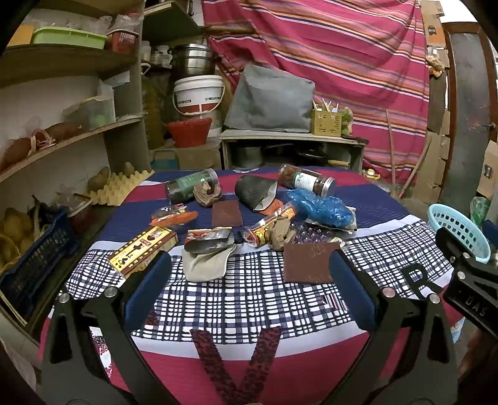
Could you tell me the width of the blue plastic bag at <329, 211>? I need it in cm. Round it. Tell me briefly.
The blue plastic bag at <329, 211> measures 4 cm across.

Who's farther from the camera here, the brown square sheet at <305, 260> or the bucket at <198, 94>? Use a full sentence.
For the brown square sheet at <305, 260> versus the bucket at <198, 94>, the deeper object is the bucket.

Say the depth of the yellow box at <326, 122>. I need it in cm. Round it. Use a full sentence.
The distance between the lens and the yellow box at <326, 122> is 88 cm.

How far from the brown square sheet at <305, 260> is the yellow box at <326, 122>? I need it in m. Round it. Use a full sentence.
In the real scene, the yellow box at <326, 122> and the brown square sheet at <305, 260> are separated by 0.85 m, point to point.

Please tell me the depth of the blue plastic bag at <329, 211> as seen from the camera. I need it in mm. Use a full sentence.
From the viewpoint of this photo, the blue plastic bag at <329, 211> is 290 mm away.

